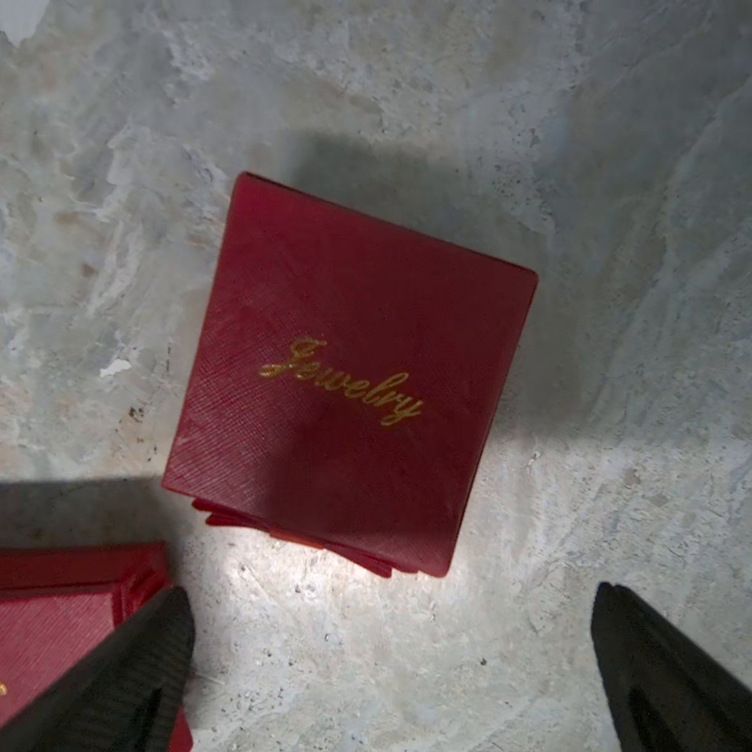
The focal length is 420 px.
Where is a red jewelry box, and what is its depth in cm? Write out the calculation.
Pixel: (363, 327)
Endpoints: (199, 340), (489, 429)
Size in the image = √((489 − 199)² + (429 − 340)²) = 303 px
Physical size ≈ 8.1 cm
Distance from the camera = focal length × physical size / size in the image = 420 × 8.1 / 303 = 11.2 cm
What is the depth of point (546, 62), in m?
0.141
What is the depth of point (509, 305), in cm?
11.3
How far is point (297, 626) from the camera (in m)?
0.160
